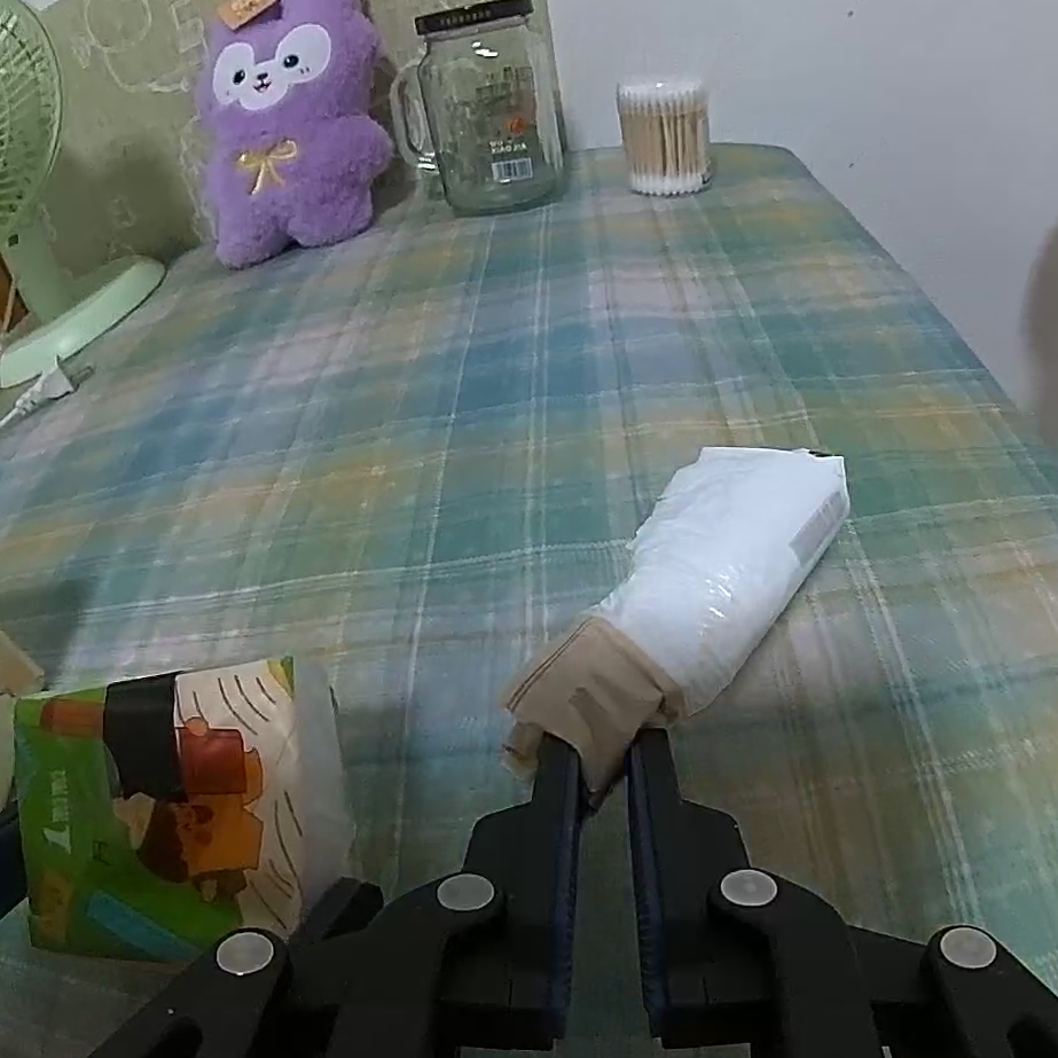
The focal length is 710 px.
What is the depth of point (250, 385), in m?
0.295
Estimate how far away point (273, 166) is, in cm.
36.9
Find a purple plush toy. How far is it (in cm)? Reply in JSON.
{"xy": [283, 93], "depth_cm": 34.6}
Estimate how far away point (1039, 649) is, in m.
0.157
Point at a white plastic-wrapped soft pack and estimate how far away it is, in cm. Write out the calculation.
Location: (742, 523)
Edge pixels: (630, 573), (745, 661)
Apparent size = √((745 − 630)² + (661 − 573)²) = 145 px
True size ≈ 2.8 cm
Depth = focal length × true size ÷ apparent size = 710 × 2.8 ÷ 145 = 13.7 cm
